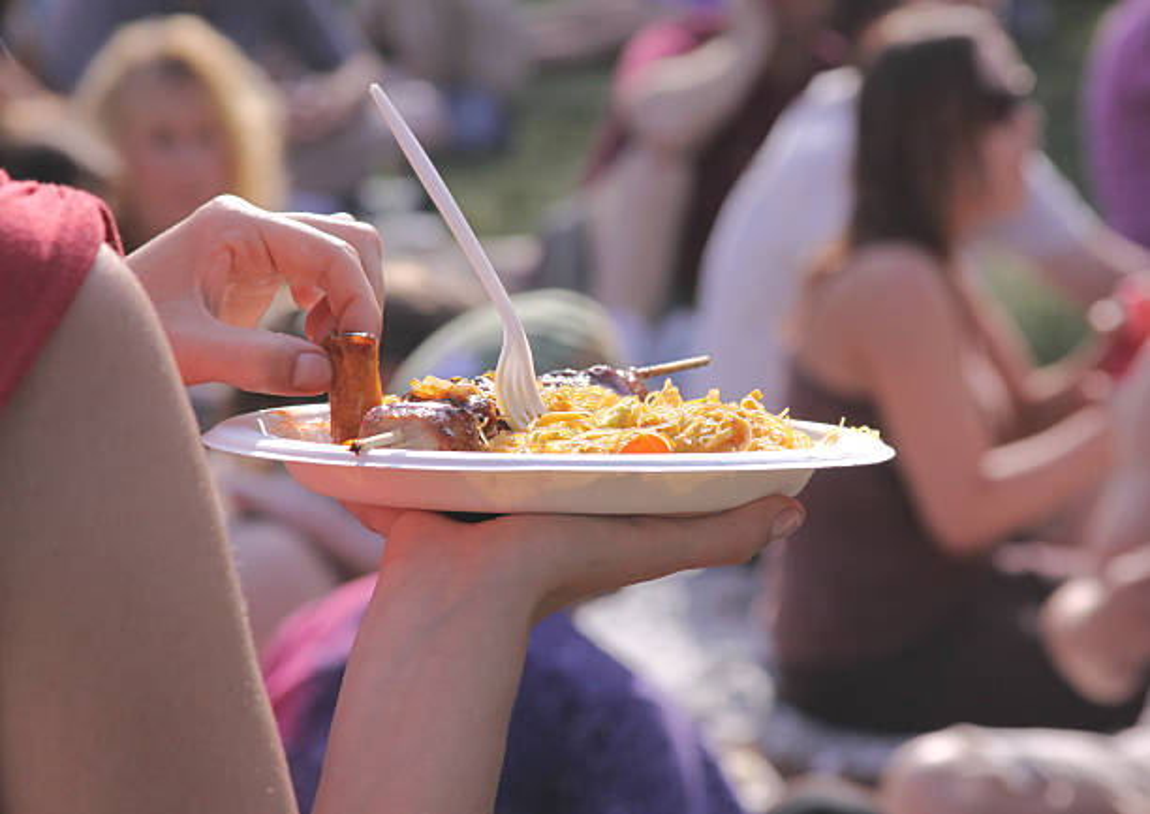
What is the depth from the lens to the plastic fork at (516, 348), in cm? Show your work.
Opposite edges: (381, 86), (523, 429)
Real span across the view ≈ 31.6 cm
Apparent span = √((523 − 381)² + (429 − 86)²) = 371 px
Focal length ≈ 1400 px
Distance = focal length × real span / apparent span = 1400 × 31.6 / 371 = 119.2 cm
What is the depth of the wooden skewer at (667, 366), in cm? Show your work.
Opposite edges: (634, 374), (711, 360)
Real span across the view ≈ 8.0 cm
Apparent span = √((711 − 634)² + (374 − 360)²) = 78 px
Distance = focal length × real span / apparent span = 1400 × 8.0 / 78 = 143.6 cm
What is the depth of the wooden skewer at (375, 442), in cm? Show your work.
Opposite edges: (347, 449), (404, 437)
Real span across the view ≈ 4.4 cm
Apparent span = √((404 − 347)² + (449 − 437)²) = 58 px
Distance = focal length × real span / apparent span = 1400 × 4.4 / 58 = 106.2 cm
